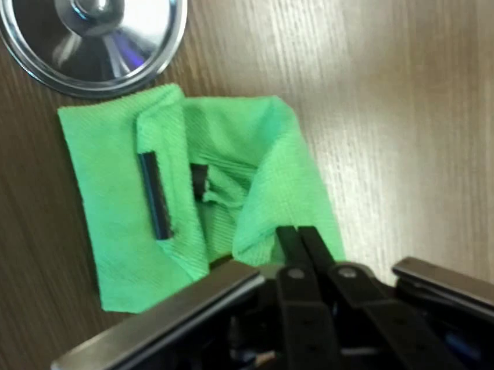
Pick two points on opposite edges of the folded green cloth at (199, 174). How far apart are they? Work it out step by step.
Real size ≈ 10.0 cm
Edges: (179, 87), (219, 258)
Size in pixels = √((219 - 179)² + (258 - 87)²) = 176 px
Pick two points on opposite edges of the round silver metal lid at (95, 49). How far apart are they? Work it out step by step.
Real size ≈ 8.9 cm
Edges: (8, 49), (176, 49)
Size in pixels = 176 - 8 = 168 px
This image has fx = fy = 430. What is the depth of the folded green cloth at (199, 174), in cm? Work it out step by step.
Distance from the camera = focal length · real size / size in pixels = 430 · 10.0 / 176 = 24.4 cm
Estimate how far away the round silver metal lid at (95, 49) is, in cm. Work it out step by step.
Distance from the camera = focal length · real size / size in pixels = 430 · 8.9 / 168 = 22.8 cm
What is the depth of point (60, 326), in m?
0.268
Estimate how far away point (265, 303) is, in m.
0.118
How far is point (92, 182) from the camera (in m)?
0.234
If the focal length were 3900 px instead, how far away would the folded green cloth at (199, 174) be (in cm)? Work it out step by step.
Distance from the camera = focal length · real size / size in pixels = 3900 · 10.0 / 176 = 221.6 cm
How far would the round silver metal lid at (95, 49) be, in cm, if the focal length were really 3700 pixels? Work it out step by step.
Distance from the camera = focal length · real size / size in pixels = 3700 · 8.9 / 168 = 196.0 cm
